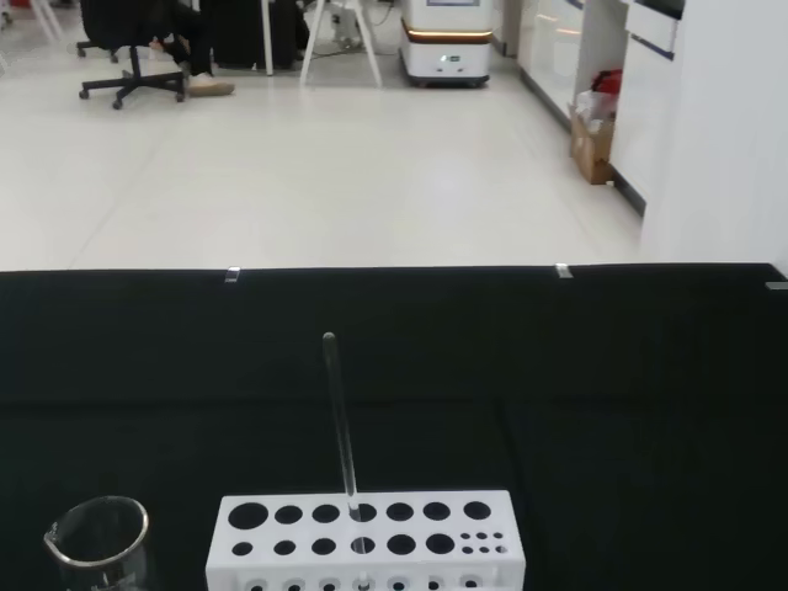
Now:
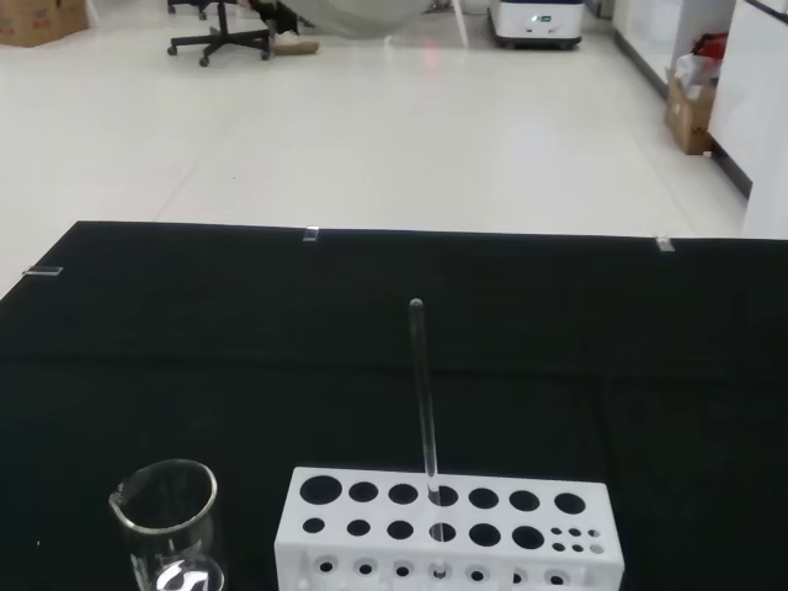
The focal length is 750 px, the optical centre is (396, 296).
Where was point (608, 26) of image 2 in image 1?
[514, 64]
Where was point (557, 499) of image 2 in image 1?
[465, 507]
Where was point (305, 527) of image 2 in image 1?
[235, 551]
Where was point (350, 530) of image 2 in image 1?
[276, 550]
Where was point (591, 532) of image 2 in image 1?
[496, 534]
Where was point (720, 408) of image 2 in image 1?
[614, 418]
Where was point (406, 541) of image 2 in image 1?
[330, 555]
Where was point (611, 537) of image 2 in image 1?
[513, 537]
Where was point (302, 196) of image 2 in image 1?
[223, 236]
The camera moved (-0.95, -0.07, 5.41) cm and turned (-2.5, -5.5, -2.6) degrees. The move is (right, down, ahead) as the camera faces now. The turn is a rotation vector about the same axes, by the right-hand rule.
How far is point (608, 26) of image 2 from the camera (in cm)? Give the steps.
In image 1: (514, 64)
Lens distortion: small
Without the rotation = (514, 64) rotated by (2.5, 5.5, 2.6) degrees = (603, 30)
Parallax in x = 603 - 608 = -5 px, too small to triangulate
Estimated depth: about 566.5 cm
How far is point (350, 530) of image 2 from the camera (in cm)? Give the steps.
In image 1: (276, 550)
Lens distortion: small
Without the rotation = (276, 550) rotated by (2.5, 5.5, 2.6) degrees = (340, 507)
Parallax in y = 507 - 530 = -23 px
Pixels from centre = 507 - 296 = 211 px
Depth = (focal length * move down - pixels from centre * move ahead) / parallax = (750 * (-0.07) - 211 * 5.41) / (-23) = (-52.5 - 1141.51) / (-23) = -1194.01 / (-23) = 51.9 cm
